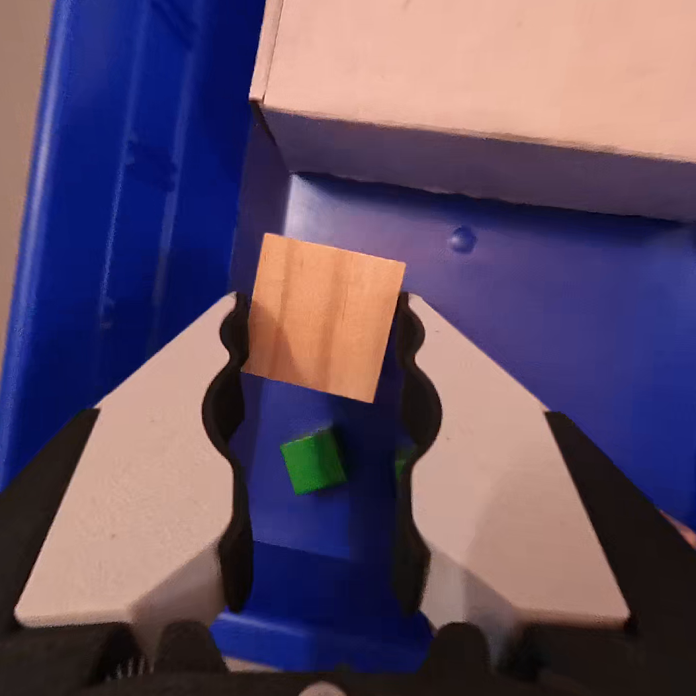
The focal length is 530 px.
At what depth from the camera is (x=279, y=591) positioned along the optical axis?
0.18 m

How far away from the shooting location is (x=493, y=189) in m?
0.20

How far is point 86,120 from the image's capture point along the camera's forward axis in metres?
0.13

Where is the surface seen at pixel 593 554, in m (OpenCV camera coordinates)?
(0.031, 0.027, 0.071)

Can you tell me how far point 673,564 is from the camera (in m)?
0.07

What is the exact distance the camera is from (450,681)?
0.05m

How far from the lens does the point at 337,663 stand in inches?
6.43

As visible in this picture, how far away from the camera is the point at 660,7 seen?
5.89 inches

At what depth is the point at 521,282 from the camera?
20.6cm

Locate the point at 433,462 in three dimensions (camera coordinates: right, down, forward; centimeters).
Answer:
(1.3, 1.8, 8.3)

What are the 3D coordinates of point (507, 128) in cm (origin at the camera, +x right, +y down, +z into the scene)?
(4.5, -6.3, 15.4)

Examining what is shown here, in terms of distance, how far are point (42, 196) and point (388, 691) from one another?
4.88 inches

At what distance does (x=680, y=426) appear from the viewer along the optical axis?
19.8 cm
